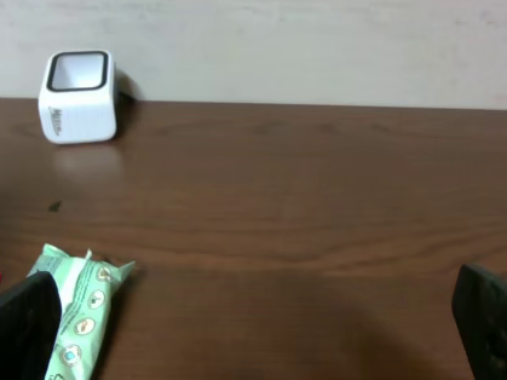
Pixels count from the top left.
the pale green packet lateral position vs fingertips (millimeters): left by 108
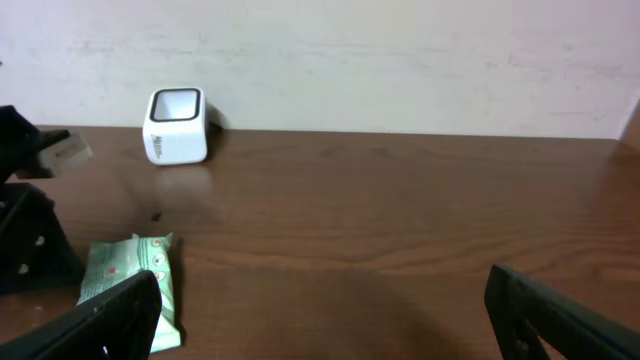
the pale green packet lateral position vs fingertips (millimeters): left by 181
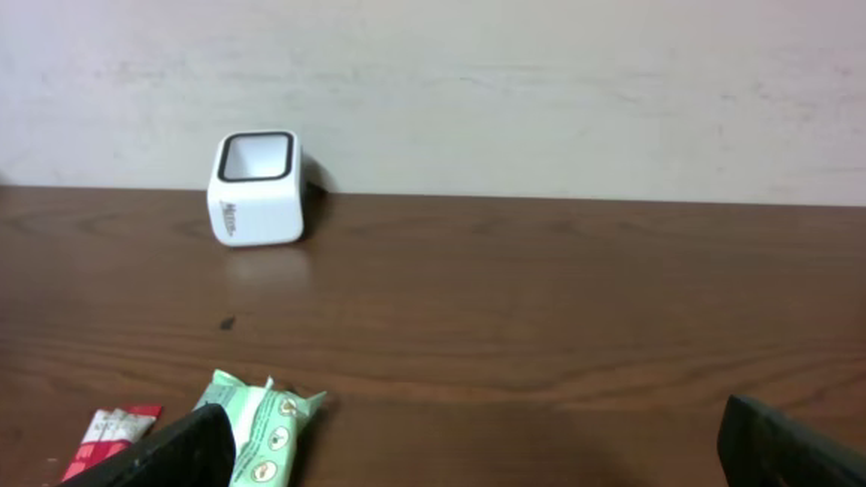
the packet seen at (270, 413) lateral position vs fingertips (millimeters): left by 112
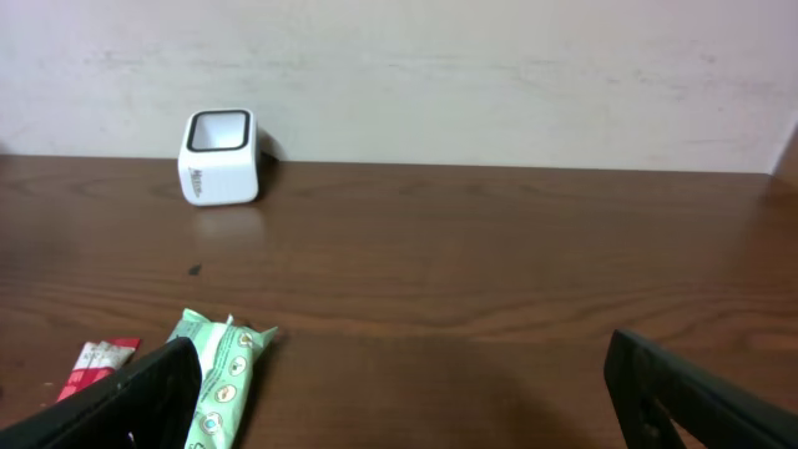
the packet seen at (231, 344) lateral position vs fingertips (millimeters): left by 112
